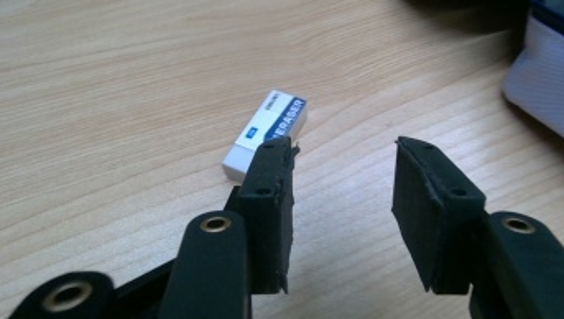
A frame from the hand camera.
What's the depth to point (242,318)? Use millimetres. The camera is 50 millimetres from point (242,318).
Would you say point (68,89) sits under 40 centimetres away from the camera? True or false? True.
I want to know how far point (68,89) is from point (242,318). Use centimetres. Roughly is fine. The distance is about 18 centimetres.
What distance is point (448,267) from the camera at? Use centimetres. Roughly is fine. Roughly 7 centimetres.
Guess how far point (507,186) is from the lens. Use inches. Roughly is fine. Its depth is about 5 inches.
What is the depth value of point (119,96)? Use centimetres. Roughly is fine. Roughly 18 centimetres from the viewpoint.
